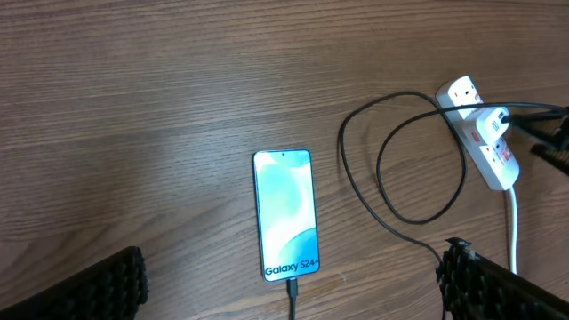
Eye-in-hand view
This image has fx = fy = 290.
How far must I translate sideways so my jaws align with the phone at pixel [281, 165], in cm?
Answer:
The lateral move that lines the hand up with the phone is 0.5cm left.
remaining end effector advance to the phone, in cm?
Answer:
Projected onto the approach axis, the distance from the fingertips to the phone comes to 24.9cm.
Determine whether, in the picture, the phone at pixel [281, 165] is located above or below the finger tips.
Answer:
In the picture, the phone at pixel [281, 165] is above the finger tips.
